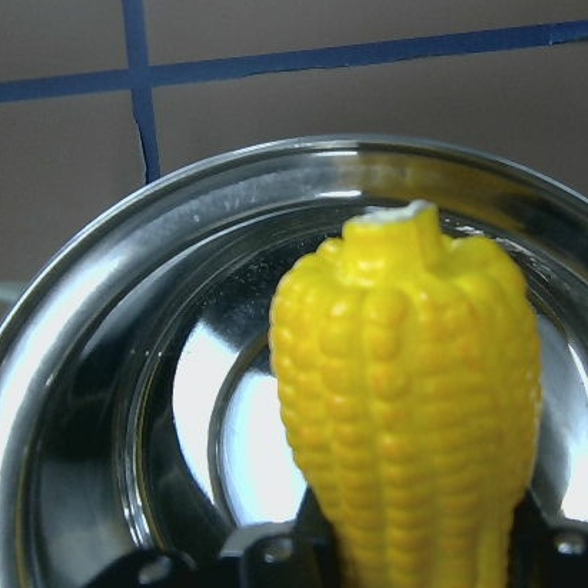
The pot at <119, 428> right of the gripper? No.
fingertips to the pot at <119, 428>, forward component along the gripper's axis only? That'd be 85 millimetres.
